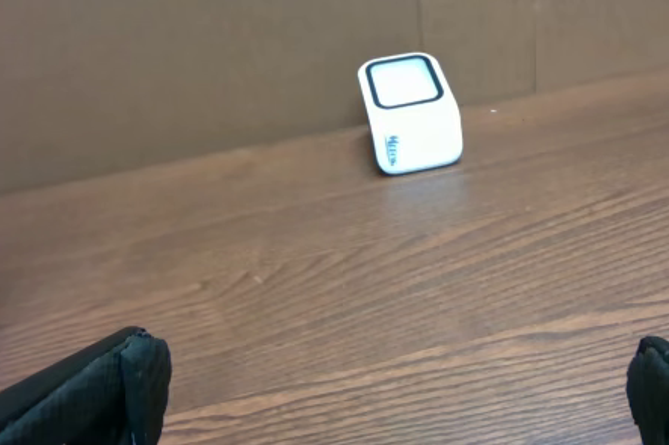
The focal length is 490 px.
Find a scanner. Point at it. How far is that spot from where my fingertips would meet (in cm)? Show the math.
Where the fingertips would meet: at (388, 358), depth ≈ 9.5 cm
Scanner: at (410, 113), depth ≈ 48.7 cm
Ahead = object depth − fingertip depth = 48.7 − 9.5 = 39.2 cm
Right of the fingertips ≈ 1.8 cm
Down from the fingertips ≈ -10.4 cm
Distance = √(ahead² + right² + down²) = √(39.2² + 1.8² + (-10.4)²) = 40.6 cm
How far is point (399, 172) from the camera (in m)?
0.505
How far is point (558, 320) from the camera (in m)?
0.317
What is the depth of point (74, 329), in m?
0.368
